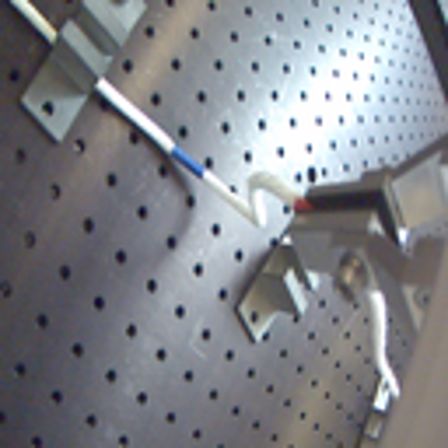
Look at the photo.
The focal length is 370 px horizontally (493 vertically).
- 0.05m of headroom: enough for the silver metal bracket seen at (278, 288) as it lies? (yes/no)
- Yes
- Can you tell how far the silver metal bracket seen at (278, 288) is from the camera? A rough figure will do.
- 0.27m
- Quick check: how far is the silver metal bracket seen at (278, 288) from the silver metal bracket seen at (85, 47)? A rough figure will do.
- 0.18m
